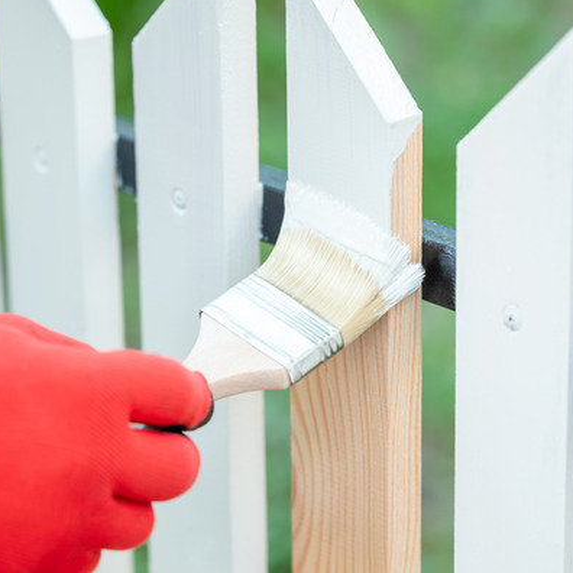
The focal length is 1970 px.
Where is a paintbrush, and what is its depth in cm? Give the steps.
Location: (303, 297)
Edges: (210, 381), (384, 230)
Apparent size = √((384 − 210)² + (381 − 230)²) = 230 px
Physical size ≈ 11.0 cm
Depth = focal length × physical size / apparent size = 1970 × 11.0 / 230 = 94.2 cm
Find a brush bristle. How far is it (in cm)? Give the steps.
Location: (339, 262)
Edges: (284, 220), (394, 304)
Apparent size = √((394 − 284)² + (304 − 220)²) = 138 px
Physical size ≈ 6.7 cm
Depth = focal length × physical size / apparent size = 1970 × 6.7 / 138 = 95.6 cm
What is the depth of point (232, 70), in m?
0.993
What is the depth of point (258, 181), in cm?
102.5
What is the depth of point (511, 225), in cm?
89.4
